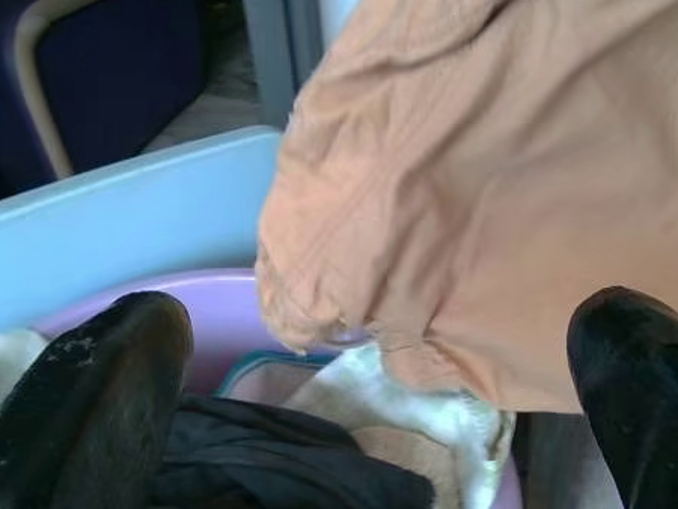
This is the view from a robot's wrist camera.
Give the depth of point x=638, y=377 relative to the camera. Measure in centimetres. 7.7 cm
Is point x=76, y=351 more distant from the camera than 3 cm? (Y/N) Y
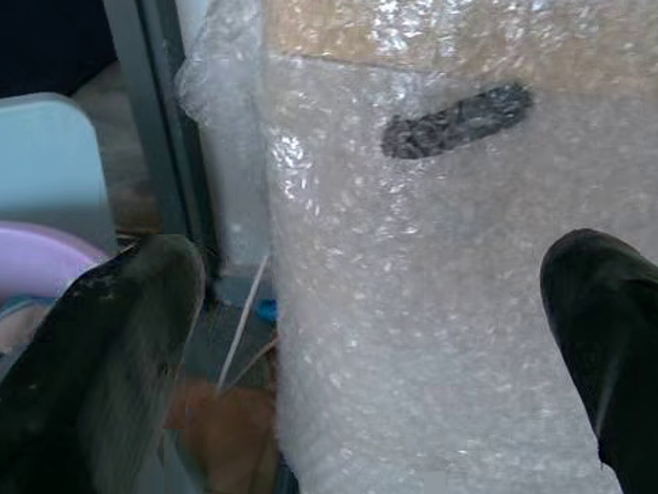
Give the depth of point x=475, y=64 relative to the camera. Measure in centimetres. 19.3 cm
Is point x=205, y=173 more distant from the camera than 200 cm? (Y/N) N
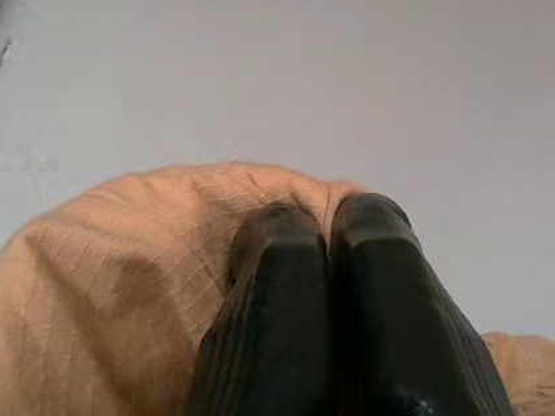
Give the depth of point x=177, y=192 relative to the camera. Measure in centimetres. 9.9 cm
Is point x=11, y=186 more distant from the camera than 31 cm? (Y/N) Y
